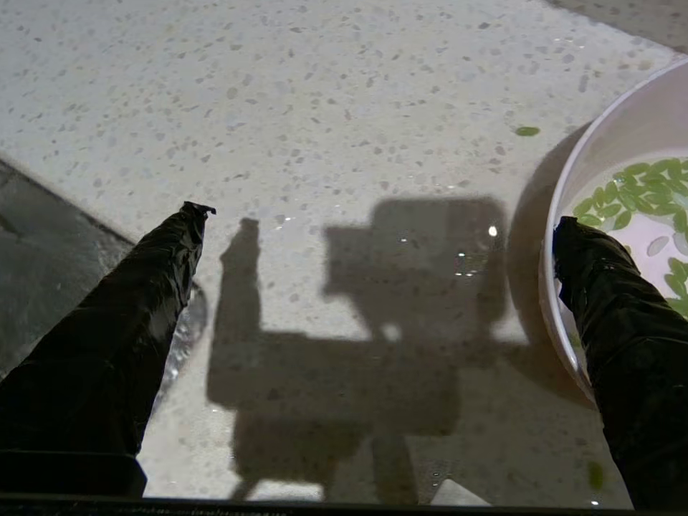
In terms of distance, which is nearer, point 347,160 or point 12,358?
point 347,160

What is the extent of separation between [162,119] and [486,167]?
0.419 ft

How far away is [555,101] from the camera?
17.4cm

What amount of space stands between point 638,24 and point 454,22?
6.4 cm

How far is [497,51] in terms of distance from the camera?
0.180m

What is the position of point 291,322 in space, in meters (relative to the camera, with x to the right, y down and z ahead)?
(-0.019, 0.023, 0.167)

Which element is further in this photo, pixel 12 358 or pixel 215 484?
pixel 12 358

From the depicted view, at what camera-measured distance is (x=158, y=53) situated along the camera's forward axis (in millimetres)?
191

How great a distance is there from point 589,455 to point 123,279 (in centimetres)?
14.9

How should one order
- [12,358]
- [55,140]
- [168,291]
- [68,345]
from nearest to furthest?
1. [68,345]
2. [168,291]
3. [55,140]
4. [12,358]

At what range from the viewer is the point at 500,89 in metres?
0.177

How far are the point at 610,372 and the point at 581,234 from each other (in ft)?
0.130

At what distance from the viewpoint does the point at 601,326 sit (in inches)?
3.58

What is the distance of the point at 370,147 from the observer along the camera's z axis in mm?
177

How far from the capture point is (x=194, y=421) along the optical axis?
16.2cm

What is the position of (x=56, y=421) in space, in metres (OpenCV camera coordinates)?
(-0.039, 0.022, 0.061)

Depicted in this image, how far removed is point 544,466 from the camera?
0.151 m

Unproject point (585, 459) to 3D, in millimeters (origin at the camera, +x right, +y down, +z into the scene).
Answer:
(77, 65, 150)

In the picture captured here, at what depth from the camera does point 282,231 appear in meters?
0.173

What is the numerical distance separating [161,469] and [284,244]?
3.55 inches

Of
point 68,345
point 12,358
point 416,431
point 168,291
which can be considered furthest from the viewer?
point 12,358

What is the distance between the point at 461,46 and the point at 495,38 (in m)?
0.013
